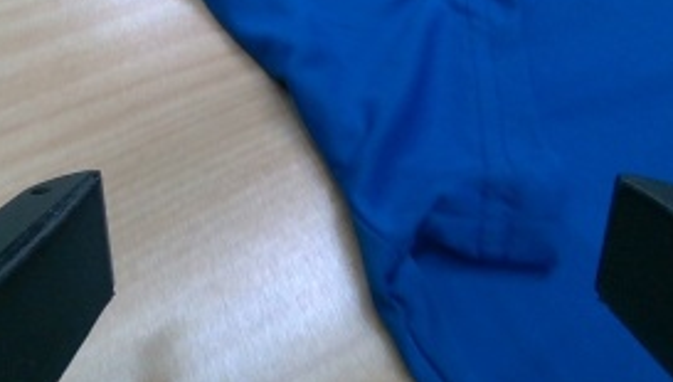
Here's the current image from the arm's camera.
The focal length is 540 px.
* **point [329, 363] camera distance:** 128 mm.
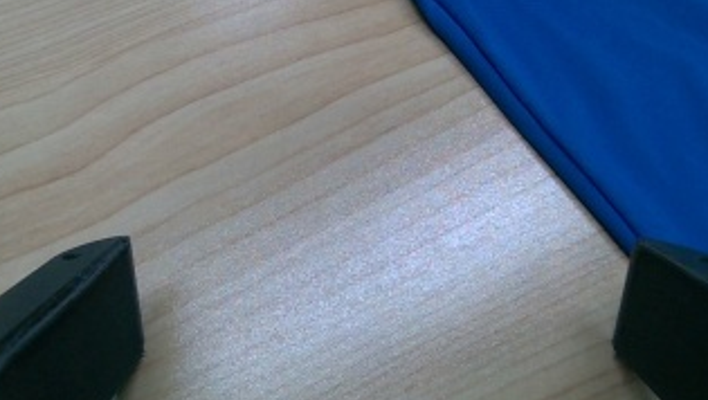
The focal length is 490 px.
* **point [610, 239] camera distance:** 109 mm.
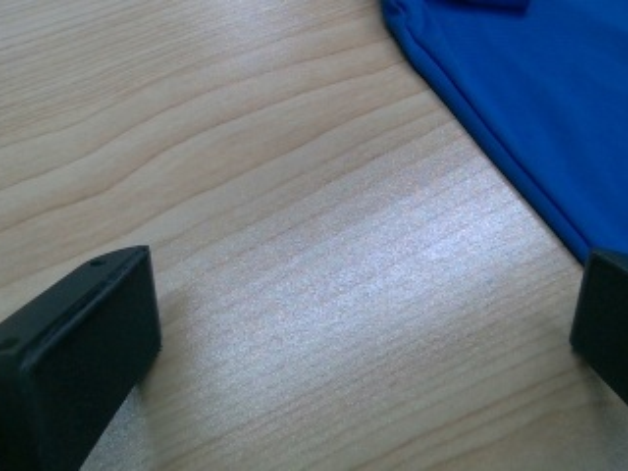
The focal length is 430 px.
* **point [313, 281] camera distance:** 103 mm.
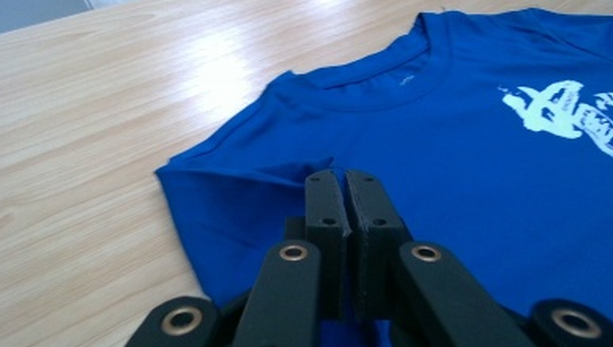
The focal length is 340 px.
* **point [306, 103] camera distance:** 211 mm.
